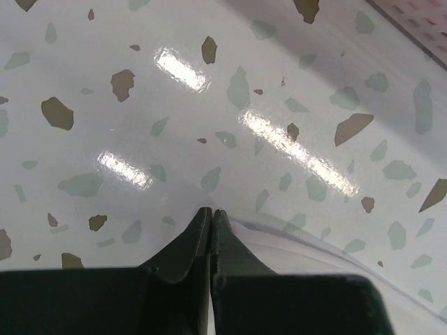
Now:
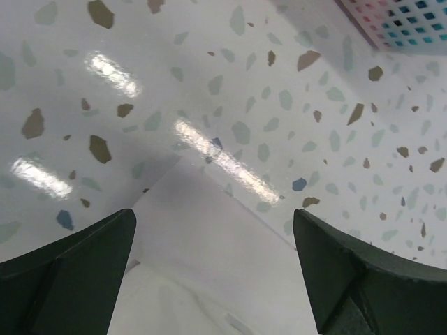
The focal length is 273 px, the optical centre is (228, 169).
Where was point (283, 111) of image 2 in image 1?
[313, 203]
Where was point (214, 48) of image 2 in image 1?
[205, 133]
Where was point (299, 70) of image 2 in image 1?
[337, 144]
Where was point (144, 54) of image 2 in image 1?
[114, 154]
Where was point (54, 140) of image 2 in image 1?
[25, 261]
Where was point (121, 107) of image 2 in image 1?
[93, 219]
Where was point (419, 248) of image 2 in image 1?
out of view
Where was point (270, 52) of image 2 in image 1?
[291, 126]
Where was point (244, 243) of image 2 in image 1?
out of view
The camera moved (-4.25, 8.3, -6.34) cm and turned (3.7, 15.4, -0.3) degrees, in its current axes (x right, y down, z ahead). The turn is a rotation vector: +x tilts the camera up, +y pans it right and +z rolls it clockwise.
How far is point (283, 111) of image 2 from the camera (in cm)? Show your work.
Match in image 1: (313, 203)
Lens distortion: small
Corrected for the turn = (313, 203) rotated by (-3.7, -15.4, 0.3) degrees = (237, 219)
Shift in y = 219 − 111 = 108 px
Pixels from centre = 219 − 169 = 50 px
Depth = (focal length × move down − pixels from centre × move ahead) ÷ shift = (273 × 8.3 − 50 × (-6.34)) ÷ 108 = (2265.9 − (-317)) ÷ 108 = 2582.9 ÷ 108 = 23.9 cm
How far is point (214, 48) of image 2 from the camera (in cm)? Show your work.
Match in image 1: (205, 133)
Lens distortion: small
Corrected for the turn = (205, 133) rotated by (-3.7, -15.4, 0.3) degrees = (128, 149)
Shift in y = 149 − 48 = 101 px
Pixels from centre = 149 − 169 = -20 px
Depth = (focal length × move down − pixels from centre × move ahead) ÷ shift = (273 × 8.3 − (-20) × (-6.34)) ÷ 101 = (2265.9 − 126.8) ÷ 101 = 2139.1 ÷ 101 = 21.2 cm
